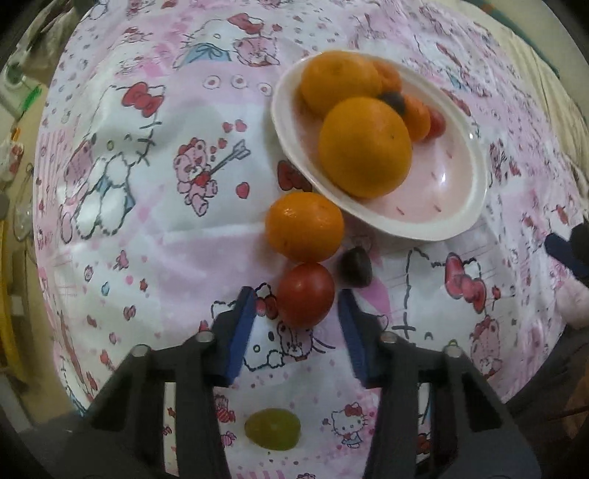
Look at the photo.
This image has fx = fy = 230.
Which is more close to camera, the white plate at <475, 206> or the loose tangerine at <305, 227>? The loose tangerine sits closer.
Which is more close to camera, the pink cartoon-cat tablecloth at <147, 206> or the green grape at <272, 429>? The green grape sits closer.
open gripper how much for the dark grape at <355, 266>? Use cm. It's about 2.0 centimeters across.
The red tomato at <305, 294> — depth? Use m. Close to 0.114 meters.
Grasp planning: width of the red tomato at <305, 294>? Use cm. Maybe 3.2 centimeters.
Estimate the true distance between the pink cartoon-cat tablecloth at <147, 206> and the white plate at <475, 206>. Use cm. About 23.9 centimeters, straight-line.
